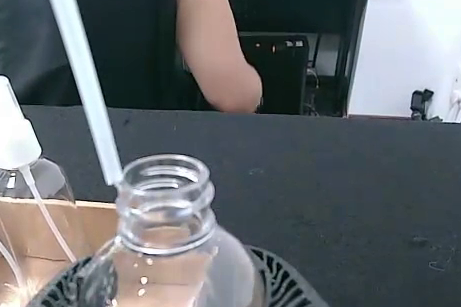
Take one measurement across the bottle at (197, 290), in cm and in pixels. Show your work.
Actual span ~ 4.3 cm
Opposite edges: (82, 290), (262, 290)
Span in the image = 262 - 82 = 180 px
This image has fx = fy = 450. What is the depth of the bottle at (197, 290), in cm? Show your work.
Depth = focal length * actual span / span in the image = 450 * 4.3 / 180 = 10.8 cm
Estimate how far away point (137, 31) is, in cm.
66.9
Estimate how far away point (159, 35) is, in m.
0.690
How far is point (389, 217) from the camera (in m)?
0.321
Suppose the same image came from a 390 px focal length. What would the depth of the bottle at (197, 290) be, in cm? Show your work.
Depth = focal length * actual span / span in the image = 390 * 4.3 / 180 = 9.3 cm
